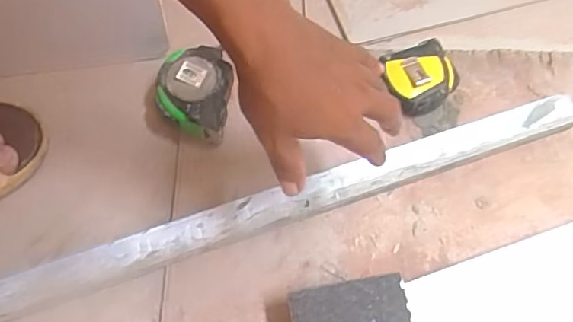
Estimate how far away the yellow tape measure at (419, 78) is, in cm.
55.2
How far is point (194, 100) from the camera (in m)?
0.52
